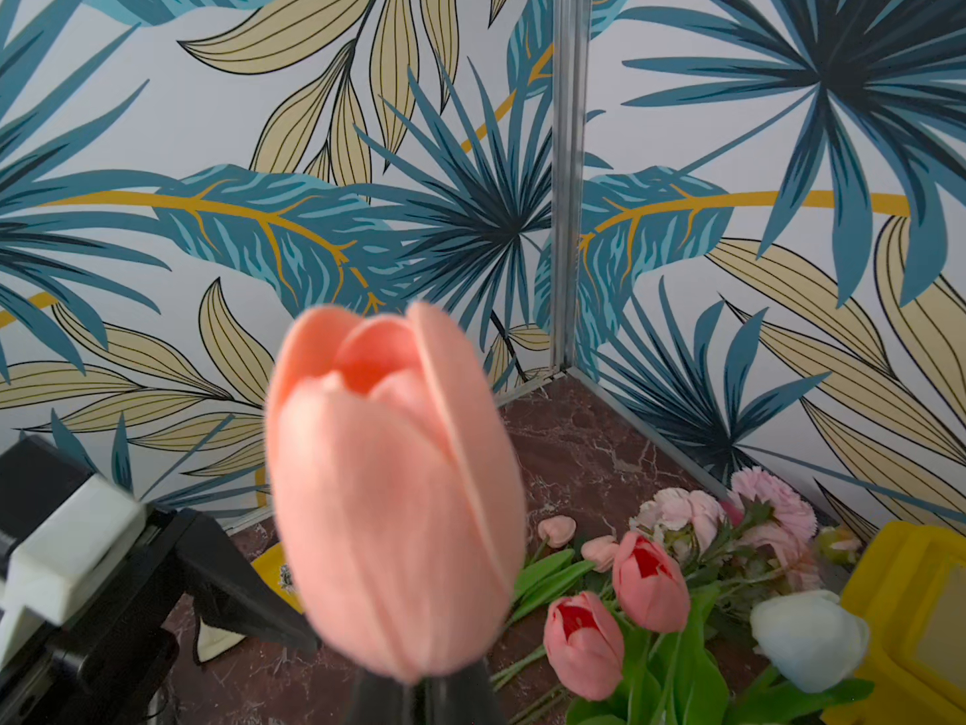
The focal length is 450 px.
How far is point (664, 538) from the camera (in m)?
0.491
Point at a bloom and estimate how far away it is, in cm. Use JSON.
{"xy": [754, 485], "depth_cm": 44.9}
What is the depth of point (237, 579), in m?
0.213
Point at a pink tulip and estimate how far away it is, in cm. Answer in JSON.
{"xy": [582, 629], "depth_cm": 20.2}
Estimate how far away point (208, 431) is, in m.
0.651
